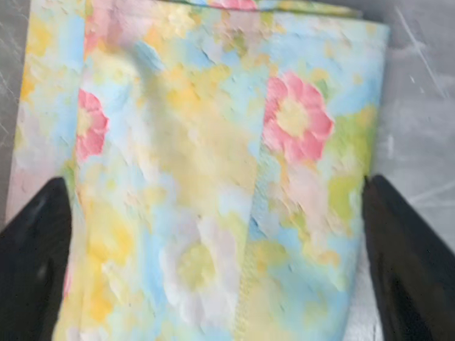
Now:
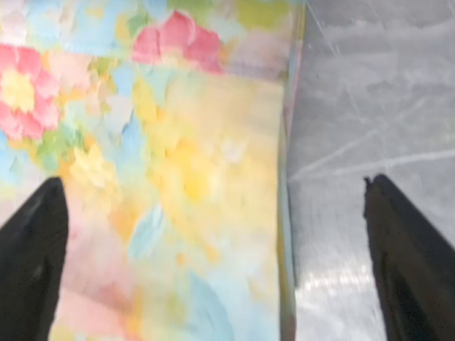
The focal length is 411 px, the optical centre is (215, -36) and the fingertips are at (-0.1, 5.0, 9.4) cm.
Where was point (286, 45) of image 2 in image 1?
[400, 88]
